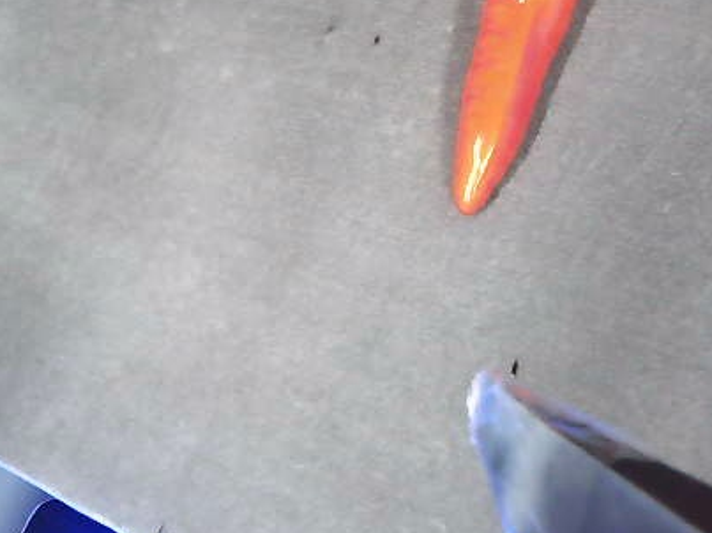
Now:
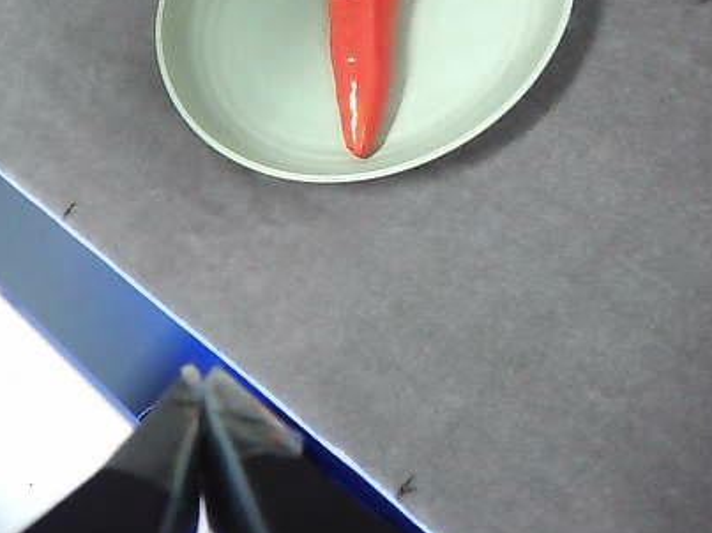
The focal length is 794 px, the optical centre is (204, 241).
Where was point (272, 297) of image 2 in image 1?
[18, 384]
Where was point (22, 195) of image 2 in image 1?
out of view
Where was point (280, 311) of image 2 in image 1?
[26, 396]
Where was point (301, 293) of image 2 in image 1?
[42, 374]
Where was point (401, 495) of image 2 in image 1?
out of view
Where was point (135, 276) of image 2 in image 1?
out of view
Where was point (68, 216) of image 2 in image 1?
out of view
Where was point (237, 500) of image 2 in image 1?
on the gripper
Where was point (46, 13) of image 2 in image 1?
out of view
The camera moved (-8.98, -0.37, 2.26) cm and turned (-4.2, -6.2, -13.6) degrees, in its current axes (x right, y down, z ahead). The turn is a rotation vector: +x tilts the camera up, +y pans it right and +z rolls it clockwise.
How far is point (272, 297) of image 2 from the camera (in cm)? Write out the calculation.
Same point in image 1: (18, 384)
Lens distortion: small
Without the rotation = (18, 384) rotated by (4.2, 6.2, 13.6) degrees = (87, 287)
Parallax in x = 87 - 272 = -185 px
Pixels from centre = 87 - 204 = -117 px
Depth = (focal length * move right - pixels from centre * move ahead) / parallax = (794 * (-8.98) - (-117) * 2.26) / (-185) = (-7130.12 - (-264.42)) / (-185) = -6865.7 / (-185) = 37.1 cm
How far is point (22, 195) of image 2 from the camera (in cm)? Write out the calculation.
Same point in image 1: out of view, so can't triangulate
Depth by eye: about 44.0 cm
